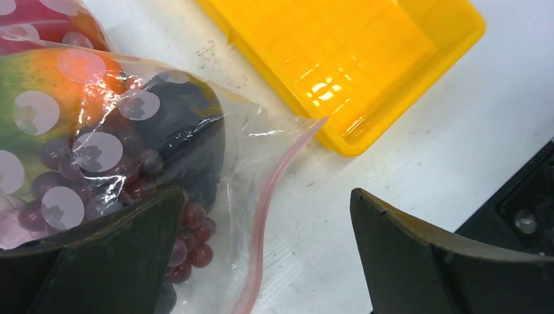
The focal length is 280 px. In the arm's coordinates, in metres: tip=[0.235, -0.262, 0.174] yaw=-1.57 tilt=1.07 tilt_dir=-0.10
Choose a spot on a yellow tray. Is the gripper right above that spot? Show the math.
Yellow tray: pixel (351, 55)
Spot straight below the gripper: (244, 201)
Error right in the image ≈ 0.130 m
Error up in the image ≈ 0.186 m
Image right, in the arm's axes = (cos(yaw), sin(yaw)) = (cos(-1.57), sin(-1.57)) = (0.001, -1.000)
Image up, in the arm's axes = (-sin(yaw), cos(yaw)) = (1.000, 0.001)
Move = error right · image right + error up · image up = 0.130 · (0.001, -1.000) + 0.186 · (1.000, 0.001) = (0.186, -0.130) m
Target = tip + move = (0.235, -0.262) + (0.186, -0.130) = (0.421, -0.392) m
Distance to move = √(0.186² + (-0.130)²) = 0.227 m
Lined up (within 0.02 m)? 0.227 ≥ 0.02, so no
